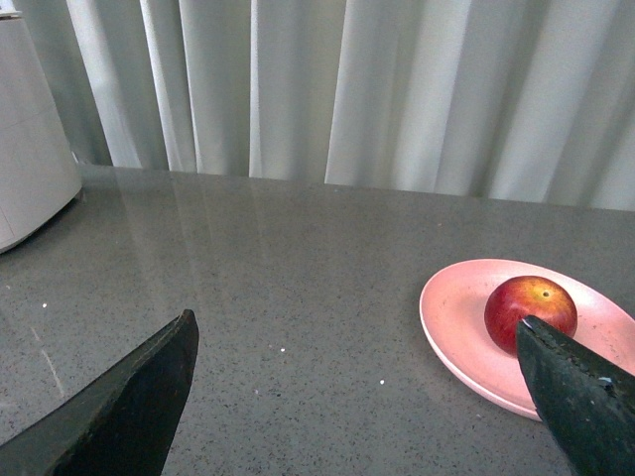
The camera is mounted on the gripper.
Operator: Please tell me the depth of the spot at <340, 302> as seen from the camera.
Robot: Close to 46.5 cm.
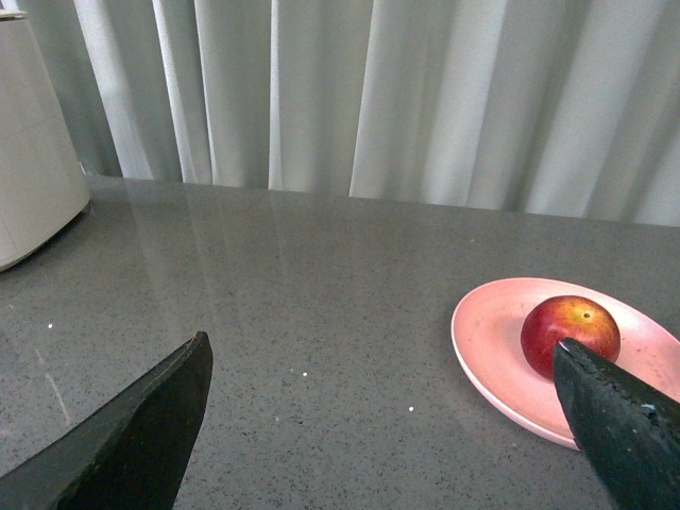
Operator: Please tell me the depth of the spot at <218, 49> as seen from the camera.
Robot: Close to 64.5 cm.
